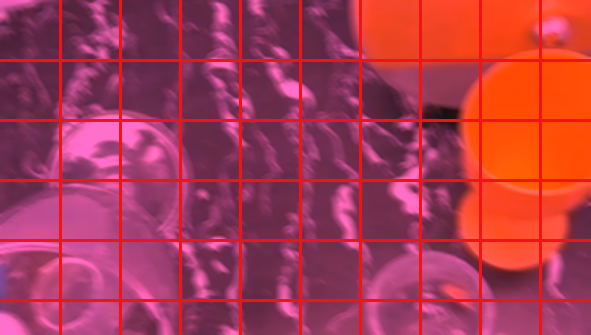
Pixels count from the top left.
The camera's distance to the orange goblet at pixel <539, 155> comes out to 0.426 metres.
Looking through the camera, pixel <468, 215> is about 0.539 metres away.
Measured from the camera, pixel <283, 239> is 0.562 metres away.
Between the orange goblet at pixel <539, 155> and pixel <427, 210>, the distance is 0.138 metres.
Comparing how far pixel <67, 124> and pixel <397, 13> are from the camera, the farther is pixel <67, 124>.
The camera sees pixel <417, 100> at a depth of 0.579 metres.
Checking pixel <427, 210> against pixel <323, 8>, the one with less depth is pixel <427, 210>.
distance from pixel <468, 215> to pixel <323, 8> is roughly 0.234 metres
